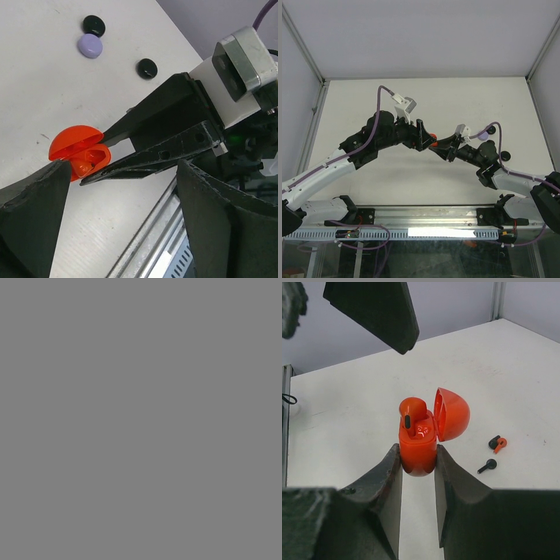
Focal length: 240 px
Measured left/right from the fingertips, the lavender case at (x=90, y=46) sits 67 millimeters to the left.
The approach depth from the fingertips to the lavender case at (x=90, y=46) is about 350 millimeters.
